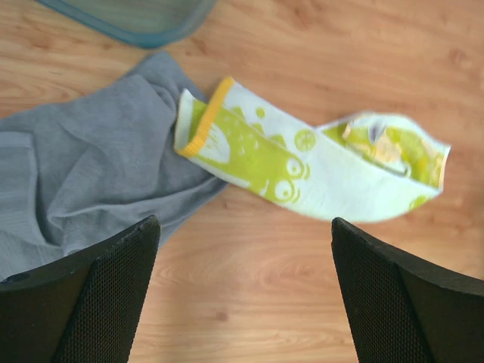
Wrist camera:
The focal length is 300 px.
Q: Report the depth value at the cloth at 258,147. Use centimeters. Just the number.
A: 37
Q: Distance between end-effector fingertips and the grey towel at 91,165, in centimeters? Just the number.
A: 22
Q: Is the cloth at 258,147 leftward or rightward of the gripper?
A: right
